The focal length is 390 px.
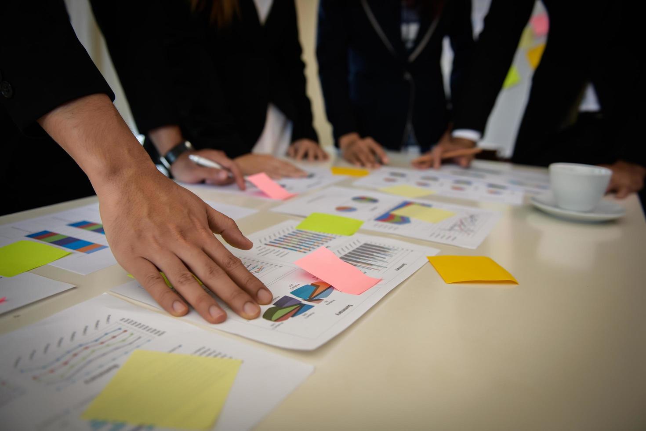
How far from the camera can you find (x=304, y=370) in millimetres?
339

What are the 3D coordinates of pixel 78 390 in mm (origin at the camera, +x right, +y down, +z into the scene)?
(-191, 137, 303)

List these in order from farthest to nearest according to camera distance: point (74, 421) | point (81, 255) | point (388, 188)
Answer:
point (388, 188), point (81, 255), point (74, 421)

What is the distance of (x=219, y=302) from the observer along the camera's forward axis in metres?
0.45

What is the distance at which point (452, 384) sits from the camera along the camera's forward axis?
0.33 metres

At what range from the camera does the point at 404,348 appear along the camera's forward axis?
377 mm

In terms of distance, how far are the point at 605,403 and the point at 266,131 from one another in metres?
1.45

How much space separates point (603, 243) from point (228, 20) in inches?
49.4

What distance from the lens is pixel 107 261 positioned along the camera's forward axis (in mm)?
544

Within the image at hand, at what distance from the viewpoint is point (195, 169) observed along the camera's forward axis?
3.39ft

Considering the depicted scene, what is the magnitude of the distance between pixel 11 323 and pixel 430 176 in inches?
42.5

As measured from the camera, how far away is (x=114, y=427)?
0.89ft

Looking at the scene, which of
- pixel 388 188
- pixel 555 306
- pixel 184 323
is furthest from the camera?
pixel 388 188

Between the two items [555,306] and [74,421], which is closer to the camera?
[74,421]

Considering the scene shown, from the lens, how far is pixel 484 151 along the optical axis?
3.07m

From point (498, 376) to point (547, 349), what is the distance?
0.27ft

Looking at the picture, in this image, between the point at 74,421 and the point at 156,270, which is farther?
the point at 156,270

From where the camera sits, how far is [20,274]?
1.63 ft

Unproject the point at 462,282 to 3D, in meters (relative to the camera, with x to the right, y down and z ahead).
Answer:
(0.19, 0.09, 0.52)

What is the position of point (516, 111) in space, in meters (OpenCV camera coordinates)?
(1.58, -0.85, 3.17)

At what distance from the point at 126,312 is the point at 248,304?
0.13 metres

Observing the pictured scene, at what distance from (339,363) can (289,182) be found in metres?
0.77
